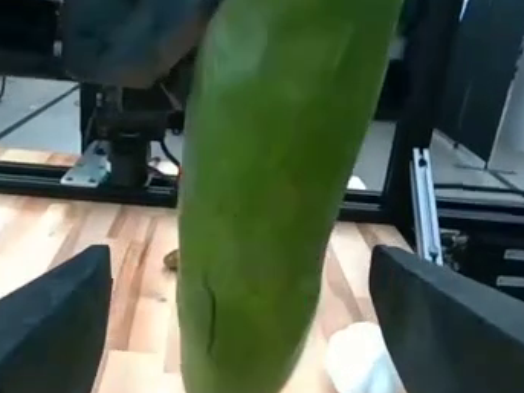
[request] Report the horizontal and vertical correction that brings the gripper in line with the cucumber near (301,29). Reply in plain English.
[reply] Along its own axes, the gripper should go toward the cucumber near (301,29) by 1.0 cm right and 5.0 cm up.
